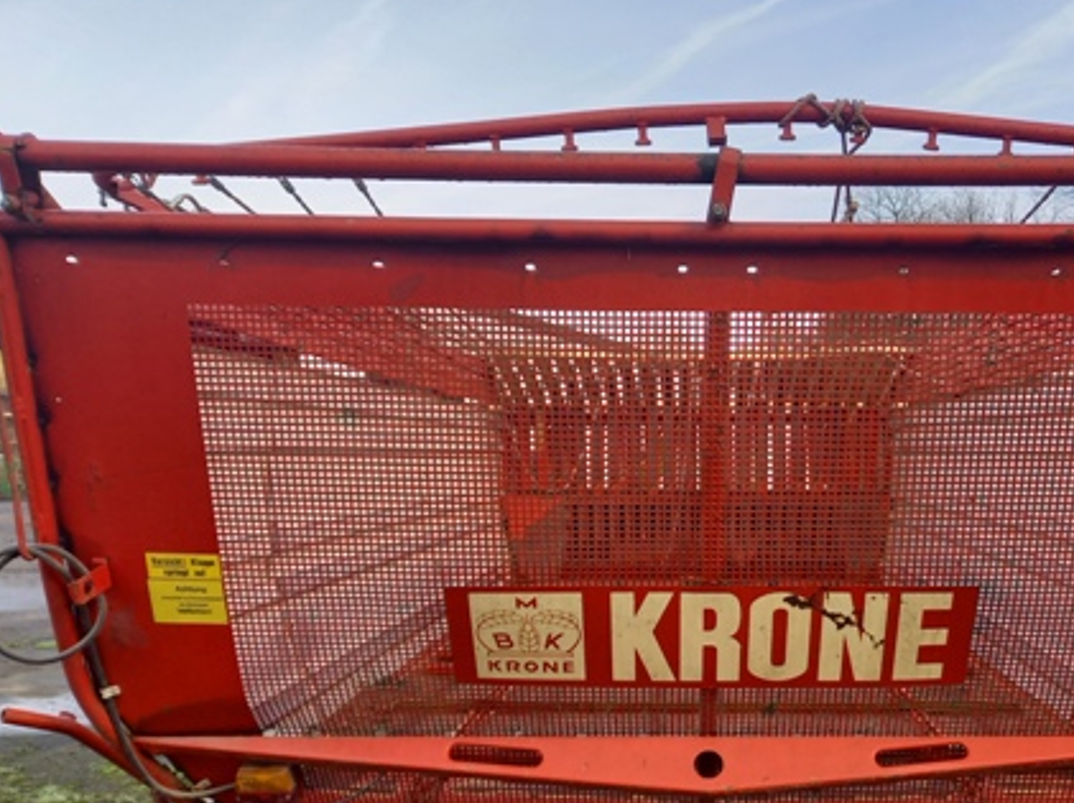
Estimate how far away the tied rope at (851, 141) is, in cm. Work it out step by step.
Edges: (834, 99), (834, 222)
True size: about 22.9 cm
Size in the image = 222 - 99 = 123 px
Focal length: about 1180 px
Distance = focal length * true size / size in the image = 1180 * 22.9 / 123 = 219.7 cm
